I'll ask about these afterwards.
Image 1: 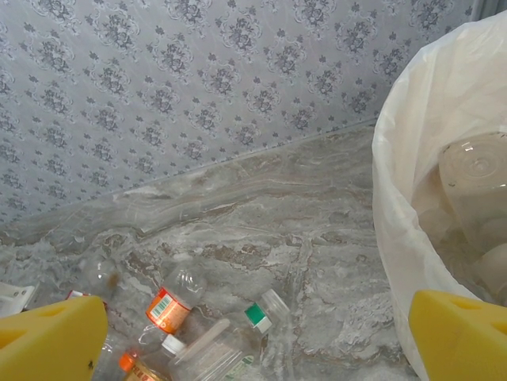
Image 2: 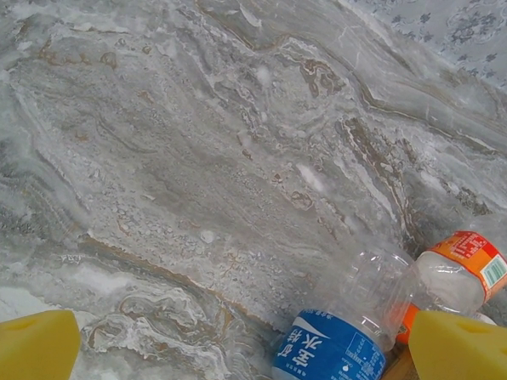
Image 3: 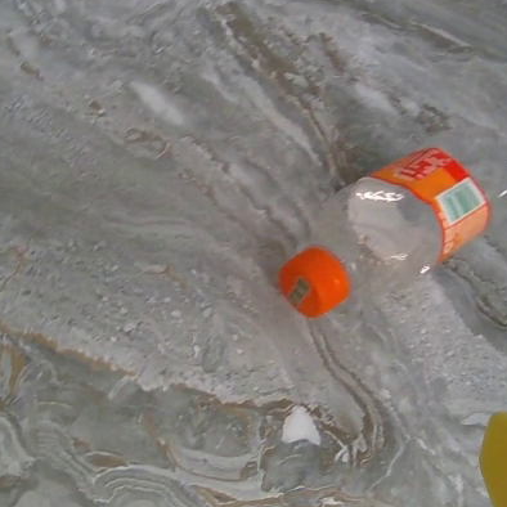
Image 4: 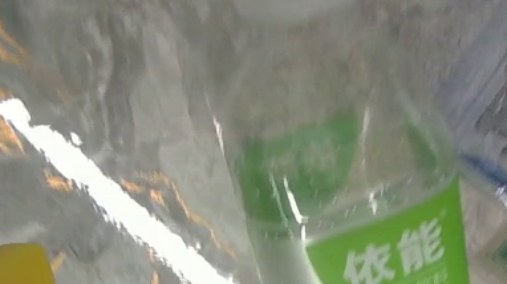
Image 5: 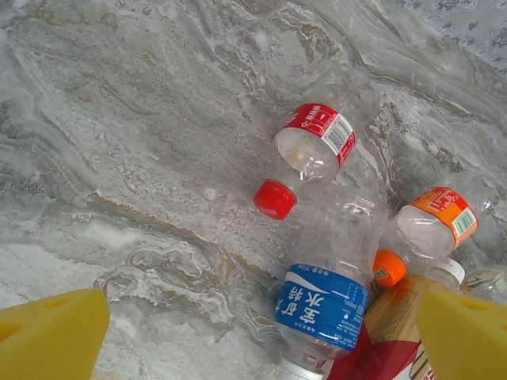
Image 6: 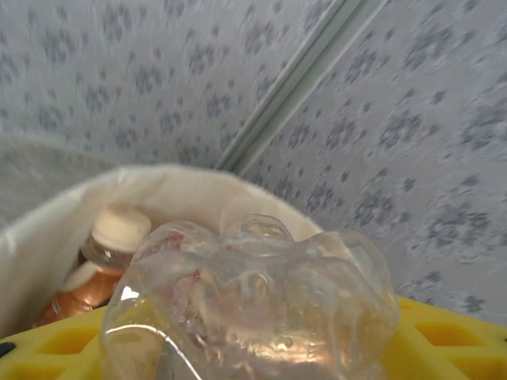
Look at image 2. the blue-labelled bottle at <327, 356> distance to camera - 20.3 centimetres
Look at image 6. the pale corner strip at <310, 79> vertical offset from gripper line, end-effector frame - 2.6 centimetres up
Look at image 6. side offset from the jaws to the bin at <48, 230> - 10.2 centimetres left
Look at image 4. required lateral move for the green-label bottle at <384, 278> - right
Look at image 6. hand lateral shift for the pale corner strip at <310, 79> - 8.3 centimetres right
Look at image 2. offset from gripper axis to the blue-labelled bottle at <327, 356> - 5.2 centimetres right; 10.0 centimetres down
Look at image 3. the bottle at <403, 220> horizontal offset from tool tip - 8.6 centimetres right
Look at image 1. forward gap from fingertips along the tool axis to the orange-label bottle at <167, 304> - 25.0 centimetres
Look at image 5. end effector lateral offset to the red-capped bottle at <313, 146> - 3.9 centimetres right
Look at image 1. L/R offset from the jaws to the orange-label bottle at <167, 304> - 12.1 centimetres left
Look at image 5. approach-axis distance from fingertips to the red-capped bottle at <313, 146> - 16.0 centimetres
